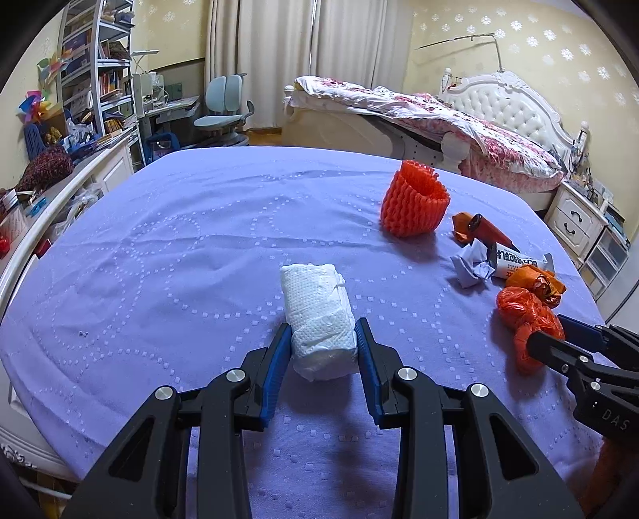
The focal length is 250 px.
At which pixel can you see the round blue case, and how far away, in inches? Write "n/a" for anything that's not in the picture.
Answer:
n/a
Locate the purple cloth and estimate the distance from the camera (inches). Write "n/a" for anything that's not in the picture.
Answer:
(x=168, y=256), 7.4 inches
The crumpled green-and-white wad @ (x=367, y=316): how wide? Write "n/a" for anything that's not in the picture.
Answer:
n/a
